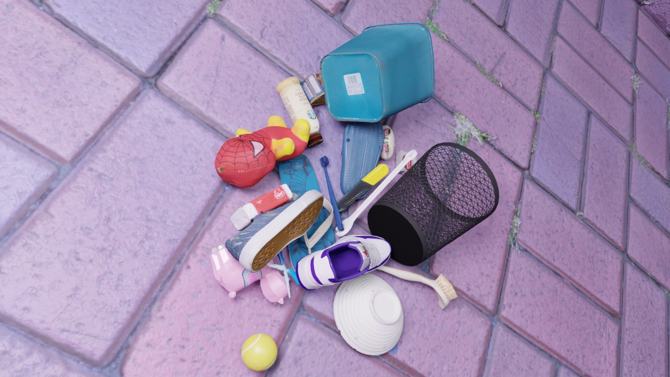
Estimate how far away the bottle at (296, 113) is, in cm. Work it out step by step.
Opposite edges: (284, 79), (316, 145)
Real size across the view ≈ 16.9 cm
Apparent size = √((316 − 284)² + (145 − 79)²) = 73 px
Focal length ≈ 480 px
Distance from the camera = focal length × real size ÷ apparent size = 480 × 16.9 ÷ 73 = 111.1 cm
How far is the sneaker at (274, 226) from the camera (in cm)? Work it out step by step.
Opposite edges: (237, 260), (320, 192)
Real size across the view ≈ 20.2 cm
Apparent size = √((320 − 237)² + (260 − 192)²) = 107 px
Distance from the camera = focal length × real size ÷ apparent size = 480 × 20.2 ÷ 107 = 90.6 cm
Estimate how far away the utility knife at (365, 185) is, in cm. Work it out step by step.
Opposite edges: (338, 209), (386, 165)
Real size across the view ≈ 15.0 cm
Apparent size = √((386 − 338)² + (209 − 165)²) = 65 px
Distance from the camera = focal length × real size ÷ apparent size = 480 × 15.0 ÷ 65 = 110.8 cm
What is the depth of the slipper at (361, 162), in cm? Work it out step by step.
Opposite edges: (350, 122), (346, 193)
Real size across the view ≈ 17.0 cm
Apparent size = √((350 − 346)² + (193 − 122)²) = 71 px
Distance from the camera = focal length × real size ÷ apparent size = 480 × 17.0 ÷ 71 = 114.9 cm
